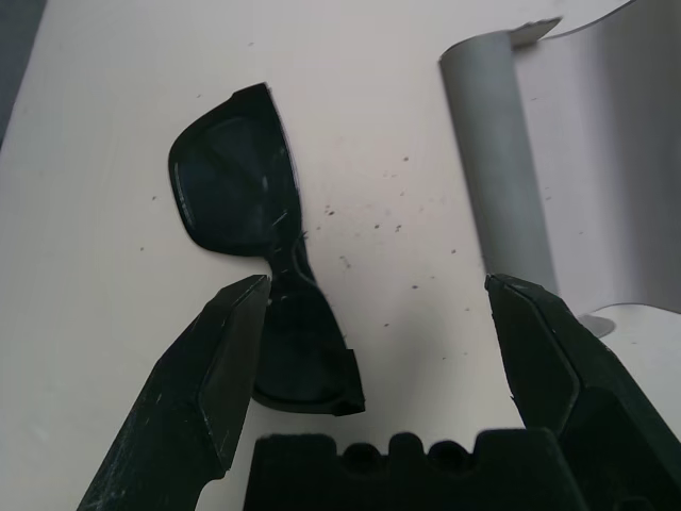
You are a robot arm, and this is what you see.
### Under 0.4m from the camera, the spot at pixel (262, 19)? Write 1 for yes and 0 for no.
1

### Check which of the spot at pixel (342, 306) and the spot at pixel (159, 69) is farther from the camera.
spot at pixel (342, 306)

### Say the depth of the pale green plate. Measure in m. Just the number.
can't see any pale green plate

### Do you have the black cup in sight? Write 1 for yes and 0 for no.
0

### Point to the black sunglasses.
(303, 330)

